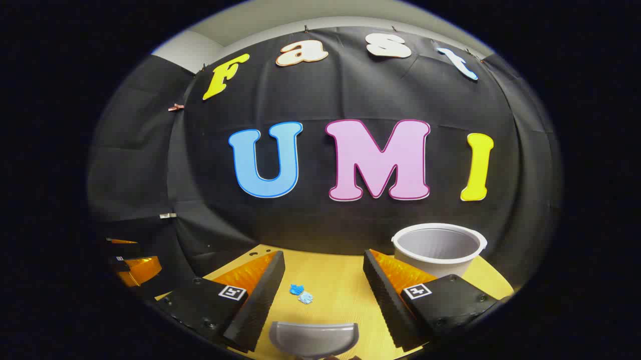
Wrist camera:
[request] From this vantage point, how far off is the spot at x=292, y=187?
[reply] 57.8 cm
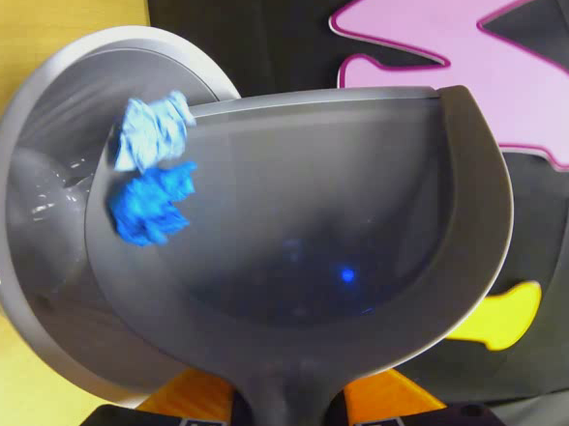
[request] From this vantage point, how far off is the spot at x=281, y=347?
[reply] 13.1 cm
